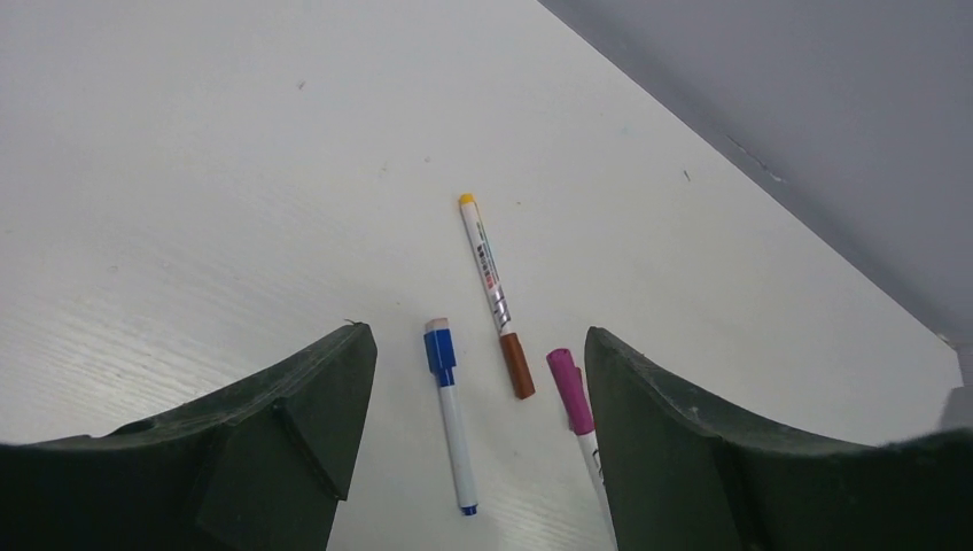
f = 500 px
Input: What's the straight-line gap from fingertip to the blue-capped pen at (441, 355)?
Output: 14.2 centimeters
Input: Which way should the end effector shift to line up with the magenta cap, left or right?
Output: right
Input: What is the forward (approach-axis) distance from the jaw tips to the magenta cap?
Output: 9.1 centimeters
